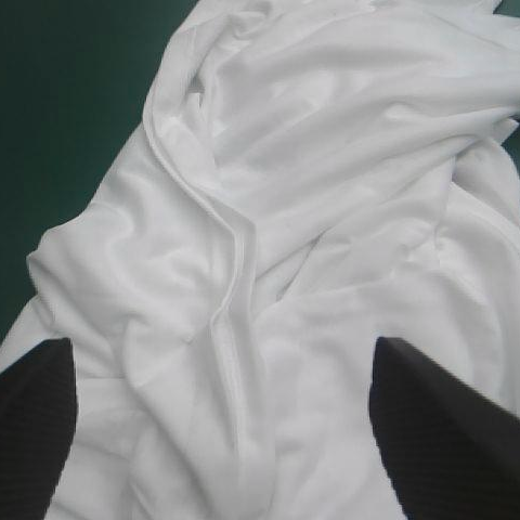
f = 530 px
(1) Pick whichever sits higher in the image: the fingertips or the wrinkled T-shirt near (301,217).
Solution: the wrinkled T-shirt near (301,217)
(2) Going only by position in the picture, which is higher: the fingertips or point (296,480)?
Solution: the fingertips
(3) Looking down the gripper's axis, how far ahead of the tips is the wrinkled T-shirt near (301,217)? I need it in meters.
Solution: 0.210 meters
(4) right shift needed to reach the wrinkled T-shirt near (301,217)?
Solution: yes
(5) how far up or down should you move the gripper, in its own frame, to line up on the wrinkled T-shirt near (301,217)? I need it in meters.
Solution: 0.033 meters down
